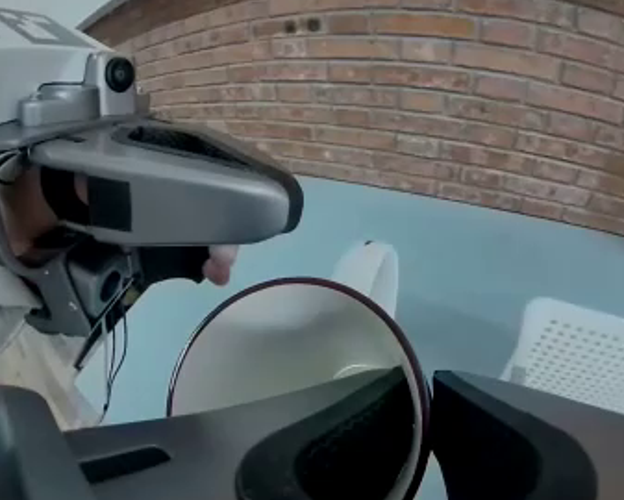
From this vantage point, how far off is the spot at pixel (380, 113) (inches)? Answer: 25.7 in.
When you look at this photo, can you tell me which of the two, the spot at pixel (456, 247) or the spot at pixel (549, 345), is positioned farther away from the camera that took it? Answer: The spot at pixel (456, 247).
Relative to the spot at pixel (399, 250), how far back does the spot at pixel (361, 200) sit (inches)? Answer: 6.5 in.
